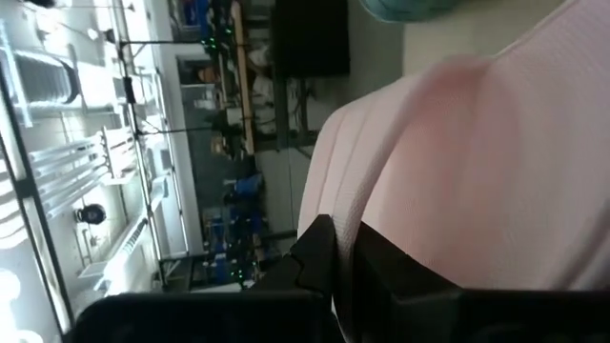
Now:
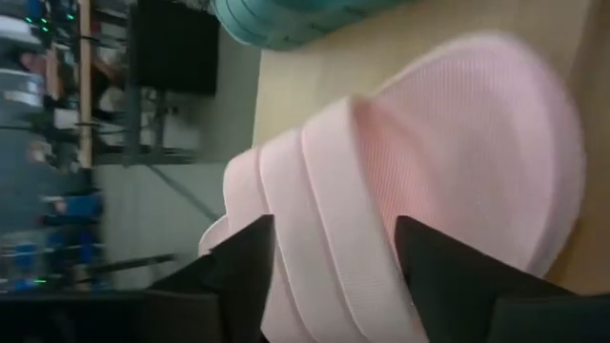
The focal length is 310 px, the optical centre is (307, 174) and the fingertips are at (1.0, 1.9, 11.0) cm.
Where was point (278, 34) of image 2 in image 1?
[424, 6]
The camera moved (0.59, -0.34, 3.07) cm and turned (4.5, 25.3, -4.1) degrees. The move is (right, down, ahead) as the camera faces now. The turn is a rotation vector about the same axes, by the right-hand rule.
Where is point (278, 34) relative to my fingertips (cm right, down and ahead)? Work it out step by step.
Match in image 1: (424, 6)
Lens distortion: small
With the camera's turn undone = (424, 6) rotated by (-4.5, -25.3, 4.1) degrees = (290, 49)
Shift in y = 49 - 34 = 15 px
Pixels from centre = 49 - 174 = -125 px
Depth = (focal length * move down - pixels from centre * move ahead) / shift = (310 * (-0.34) - (-125) * 3.07) / 15 = (-105.4 - (-383.75)) / 15 = 278.35 / 15 = 18.6 cm
Right of the camera = (x - centre x) * depth / focal length = (278 - 307) * 18.6 / 310 = -1.7 cm
Down from the camera = (y - centre y) * depth / focal length = (34 - 174) * 18.6 / 310 = -8.4 cm
Offset = (right, down, depth) - fingertips = (-1.7, -8.4, 18.6) - (1.0, 1.9, 11.0) = (-2.7, -10.3, 7.6) cm
Between the fingers? no
